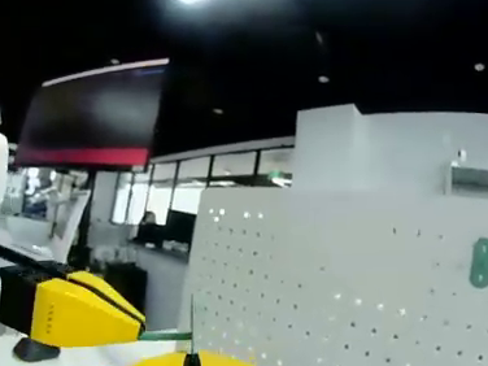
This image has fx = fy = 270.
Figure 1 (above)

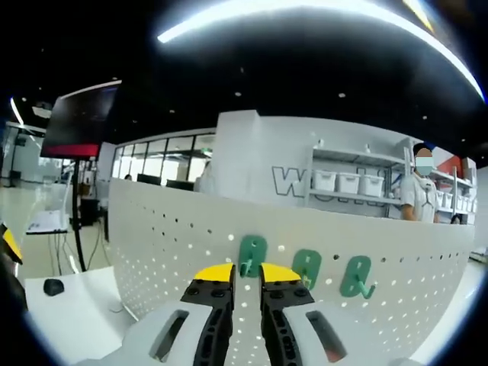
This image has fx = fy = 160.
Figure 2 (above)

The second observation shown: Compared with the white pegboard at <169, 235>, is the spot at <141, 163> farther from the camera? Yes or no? yes
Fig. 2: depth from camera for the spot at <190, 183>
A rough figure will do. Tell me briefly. Around 319 centimeters.
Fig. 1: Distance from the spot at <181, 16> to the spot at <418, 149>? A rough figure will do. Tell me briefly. Around 256 centimeters.
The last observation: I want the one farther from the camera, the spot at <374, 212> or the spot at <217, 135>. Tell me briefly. The spot at <217, 135> is deeper.
